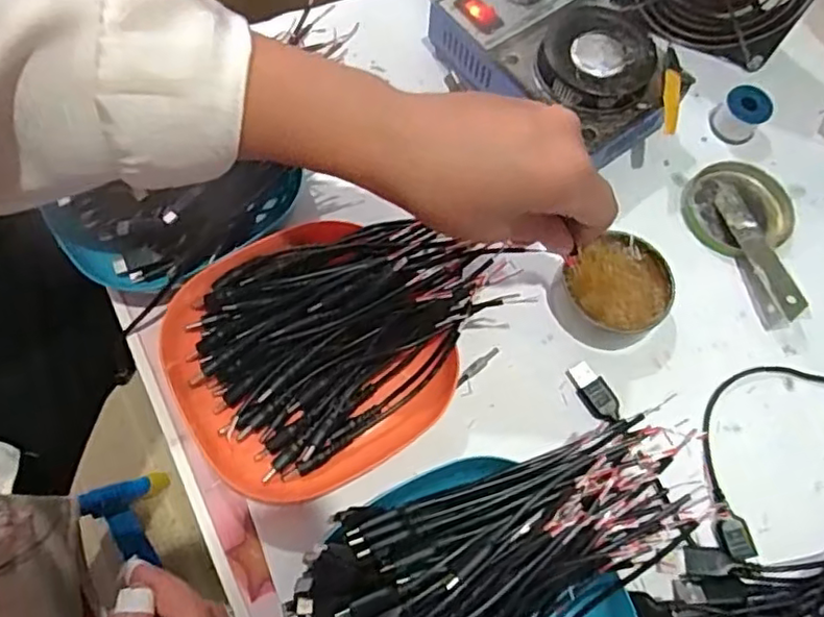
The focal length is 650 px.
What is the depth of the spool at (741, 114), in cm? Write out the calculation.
Opposite edges: (762, 90), (717, 138)
Physical span ≈ 4.4 cm
Apparent span = √((762 - 717)² + (138 - 90)²) = 66 px
Depth = focal length × physical span / apparent span = 650 × 4.4 / 66 = 43.3 cm
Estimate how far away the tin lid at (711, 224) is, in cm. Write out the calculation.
Opposite edges: (680, 209), (794, 209)
Physical span ≈ 7.4 cm
Apparent span = 794 - 680 = 114 px
Depth = focal length × physical span / apparent span = 650 × 7.4 / 114 = 42.2 cm
